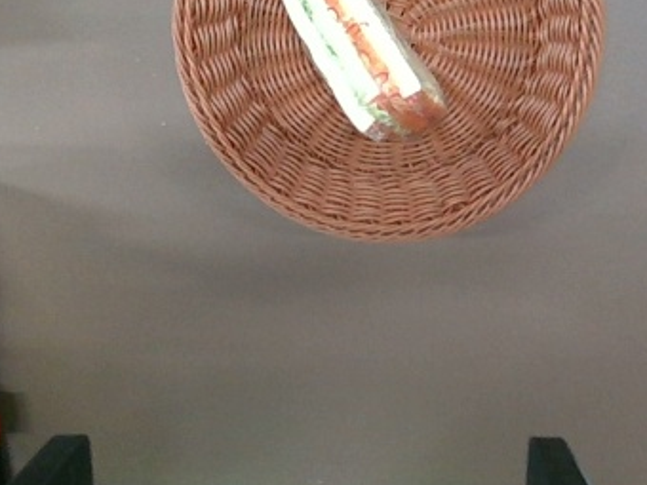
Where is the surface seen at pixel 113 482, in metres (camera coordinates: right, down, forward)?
(-0.199, 0.227, 0.724)

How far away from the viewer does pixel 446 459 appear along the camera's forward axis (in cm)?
67.5

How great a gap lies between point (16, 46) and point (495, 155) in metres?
0.38

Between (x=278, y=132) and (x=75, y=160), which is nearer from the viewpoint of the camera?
(x=278, y=132)

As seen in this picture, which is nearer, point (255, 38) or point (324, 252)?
point (255, 38)

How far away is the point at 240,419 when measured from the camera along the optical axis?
684mm

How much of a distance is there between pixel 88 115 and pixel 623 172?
16.76 inches

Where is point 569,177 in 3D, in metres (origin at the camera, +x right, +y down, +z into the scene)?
(0.195, -0.051, 0.569)

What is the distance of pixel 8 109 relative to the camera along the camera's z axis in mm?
602

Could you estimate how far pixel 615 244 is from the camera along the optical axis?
0.58 meters

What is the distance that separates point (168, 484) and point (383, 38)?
1.579 ft

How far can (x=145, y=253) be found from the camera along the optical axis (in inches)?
24.98

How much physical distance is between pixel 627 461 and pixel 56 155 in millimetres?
561

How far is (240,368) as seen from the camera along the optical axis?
66.4 centimetres

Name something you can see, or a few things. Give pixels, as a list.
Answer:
- basket (389,19)

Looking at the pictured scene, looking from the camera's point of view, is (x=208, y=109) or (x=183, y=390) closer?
(x=208, y=109)

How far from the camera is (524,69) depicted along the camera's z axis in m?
0.53

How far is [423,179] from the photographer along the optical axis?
563 millimetres
